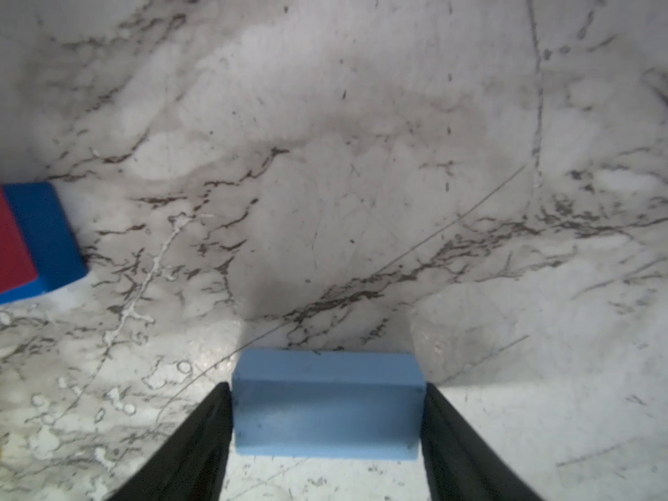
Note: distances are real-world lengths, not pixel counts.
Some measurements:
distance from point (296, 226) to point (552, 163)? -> About 3.2 in
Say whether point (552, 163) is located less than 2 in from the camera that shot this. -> No
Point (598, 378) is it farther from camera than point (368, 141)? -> Yes
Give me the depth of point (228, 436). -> About 3.6 in
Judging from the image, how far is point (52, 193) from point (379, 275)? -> About 4.2 in
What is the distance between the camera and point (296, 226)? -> About 3.5 in
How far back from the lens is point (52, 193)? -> About 3.3 in
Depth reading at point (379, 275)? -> About 3.7 in
